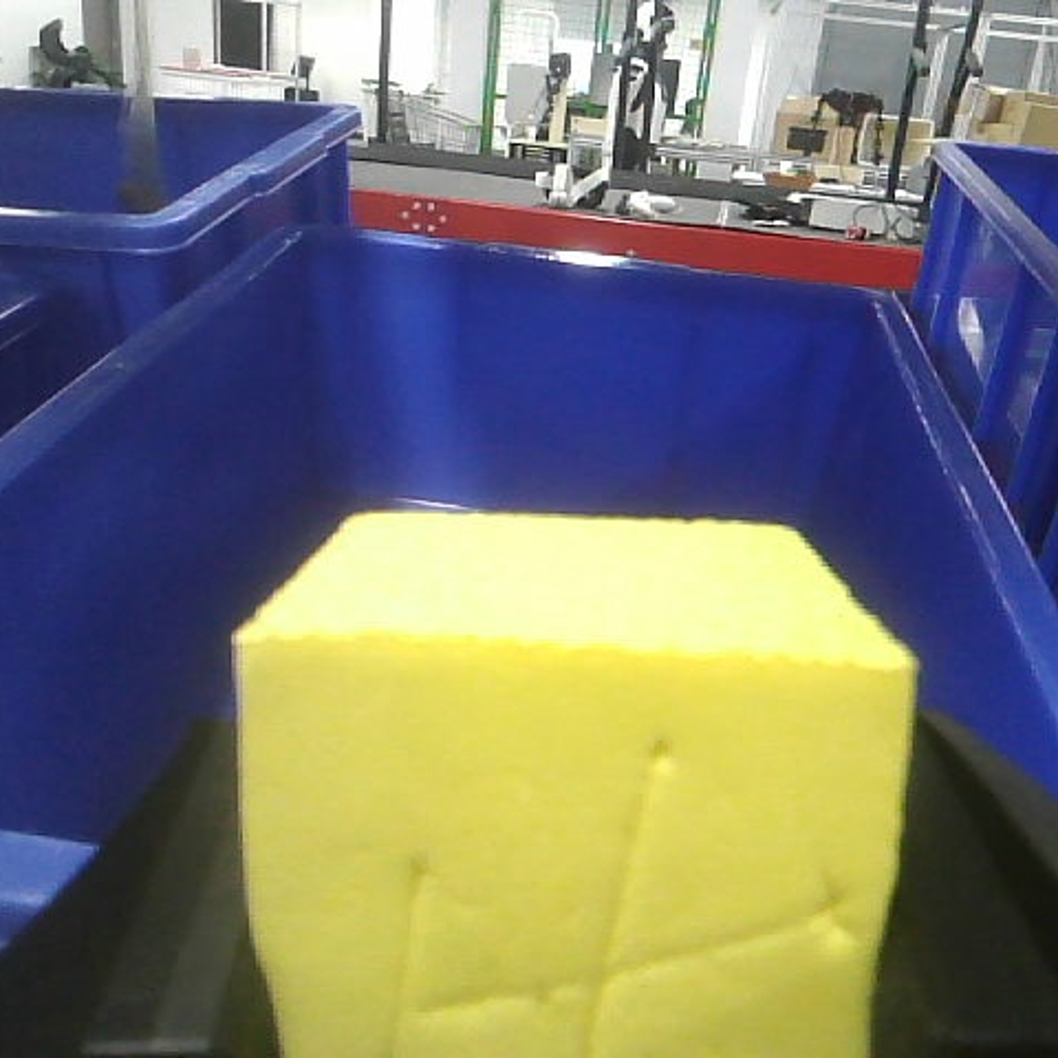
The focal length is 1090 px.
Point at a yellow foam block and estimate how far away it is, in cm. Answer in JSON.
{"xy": [574, 765], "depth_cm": 7.8}
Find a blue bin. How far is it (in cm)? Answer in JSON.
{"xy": [54, 605], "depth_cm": 40.3}
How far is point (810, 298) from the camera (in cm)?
63.2
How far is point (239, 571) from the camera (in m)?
0.577
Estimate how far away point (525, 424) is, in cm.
67.8
